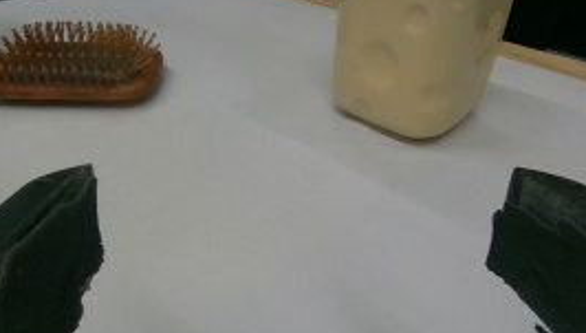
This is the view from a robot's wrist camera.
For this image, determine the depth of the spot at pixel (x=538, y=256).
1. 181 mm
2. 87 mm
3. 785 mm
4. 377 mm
2
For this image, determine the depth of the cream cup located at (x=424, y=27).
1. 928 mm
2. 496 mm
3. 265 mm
3
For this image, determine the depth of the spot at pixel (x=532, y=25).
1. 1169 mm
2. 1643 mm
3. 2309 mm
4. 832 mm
2
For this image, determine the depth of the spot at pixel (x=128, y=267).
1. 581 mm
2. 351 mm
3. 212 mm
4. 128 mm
3
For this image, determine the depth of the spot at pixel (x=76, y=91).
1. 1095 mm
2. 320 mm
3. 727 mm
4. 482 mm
2
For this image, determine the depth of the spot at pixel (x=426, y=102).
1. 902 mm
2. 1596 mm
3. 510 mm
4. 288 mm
4
